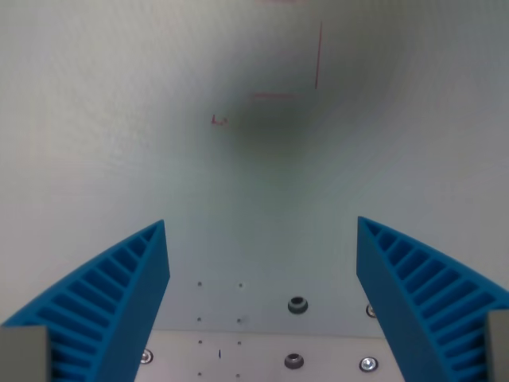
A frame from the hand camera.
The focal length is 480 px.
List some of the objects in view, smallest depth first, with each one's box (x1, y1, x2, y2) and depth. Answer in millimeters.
- black rubber grommet: [288, 297, 309, 314]; 414 mm
- silver metal screw: [141, 349, 153, 364]; 427 mm
- silver metal screw: [359, 357, 379, 372]; 431 mm
- black rubber grommet: [285, 353, 304, 370]; 432 mm

